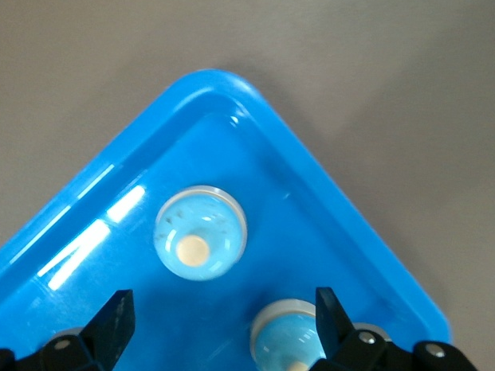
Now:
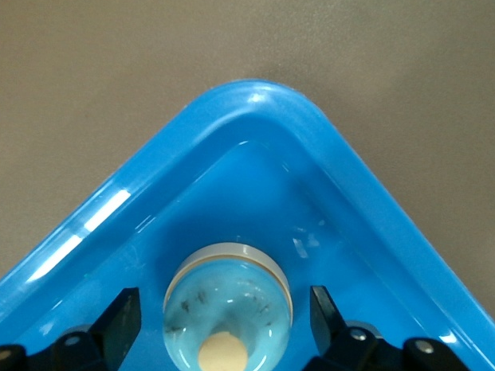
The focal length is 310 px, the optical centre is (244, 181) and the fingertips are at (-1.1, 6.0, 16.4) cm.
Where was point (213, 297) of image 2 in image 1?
[188, 215]
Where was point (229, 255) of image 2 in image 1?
[202, 192]
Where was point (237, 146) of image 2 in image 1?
[205, 117]
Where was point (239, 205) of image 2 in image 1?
[209, 159]
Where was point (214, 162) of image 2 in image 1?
[189, 129]
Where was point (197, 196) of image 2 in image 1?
[177, 153]
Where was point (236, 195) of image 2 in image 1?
[206, 152]
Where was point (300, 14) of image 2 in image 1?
[250, 23]
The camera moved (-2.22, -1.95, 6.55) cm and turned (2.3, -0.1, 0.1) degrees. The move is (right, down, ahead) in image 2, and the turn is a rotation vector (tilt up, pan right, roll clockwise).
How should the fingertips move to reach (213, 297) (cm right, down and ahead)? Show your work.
Same point in image 1: (188, 215)
Lens distortion: small
Corrected for the turn = (188, 215) rotated by (-2.3, 0.1, -0.1) degrees = (188, 228)
Disparity in y = 228 - 297 = -69 px
Pixels from centre = 228 - 181 = 47 px
Depth = (focal length * move down - pixels from centre * move ahead) / disparity = (310 * (-1.95) - 47 * 6.55) / (-69) = (-604.5 - 307.85) / (-69) = -912.35 / (-69) = 13.2 cm
Right of the camera = (x - centre x) * depth / focal length = (213 - 244) * 13.2 / 310 = -1.3 cm
Down from the camera = (y - centre y) * depth / focal length = (297 - 181) * 13.2 / 310 = 4.9 cm
Offset = (right, down, depth) - fingertips = (-1.3, 4.9, 13.2) - (-1.1, 6.0, 16.4) = (-0.2, -1.1, -3.2) cm
Between the fingers? maybe
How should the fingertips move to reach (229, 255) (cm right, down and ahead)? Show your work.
Same point in image 1: (202, 192)
Lens distortion: small
Corrected for the turn = (202, 192) rotated by (-2.3, 0.1, -0.1) degrees = (202, 205)
Disparity in y = 205 - 255 = -50 px
Pixels from centre = 205 - 181 = 24 px
Depth = (focal length * move down - pixels from centre * move ahead) / disparity = (310 * (-1.95) - 24 * 6.55) / (-50) = (-604.5 - 157.2) / (-50) = -761.7 / (-50) = 15.2 cm
Right of the camera = (x - centre x) * depth / focal length = (229 - 244) * 15.2 / 310 = -0.7 cm
Down from the camera = (y - centre y) * depth / focal length = (255 - 181) * 15.2 / 310 = 3.6 cm
Offset = (right, down, depth) - fingertips = (-0.7, 3.6, 15.2) - (-1.1, 6.0, 16.4) = (0.4, -2.4, -1.2) cm
Between the fingers? no
